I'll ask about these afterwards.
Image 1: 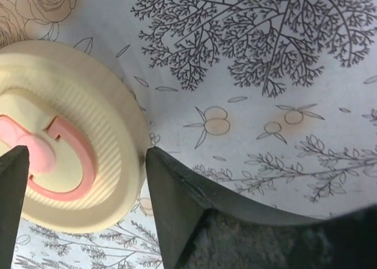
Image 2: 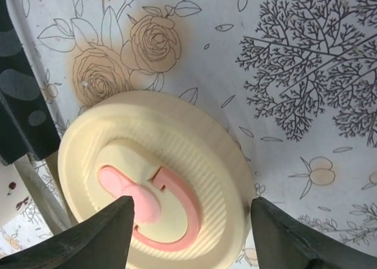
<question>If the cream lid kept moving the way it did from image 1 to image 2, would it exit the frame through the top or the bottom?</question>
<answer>the bottom</answer>
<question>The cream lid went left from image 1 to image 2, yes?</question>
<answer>no</answer>
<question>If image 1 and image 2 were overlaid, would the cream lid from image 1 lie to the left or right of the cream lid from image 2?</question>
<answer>left</answer>
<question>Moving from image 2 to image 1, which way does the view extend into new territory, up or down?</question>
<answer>down</answer>
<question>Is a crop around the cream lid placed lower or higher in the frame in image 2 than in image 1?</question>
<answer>lower</answer>
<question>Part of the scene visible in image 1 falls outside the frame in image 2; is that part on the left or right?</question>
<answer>right</answer>
